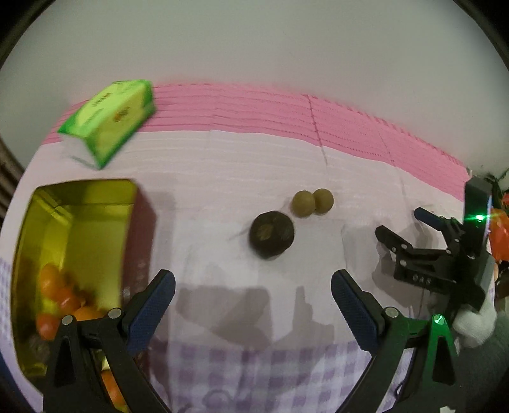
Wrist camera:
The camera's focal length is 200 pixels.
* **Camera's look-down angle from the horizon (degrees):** 60
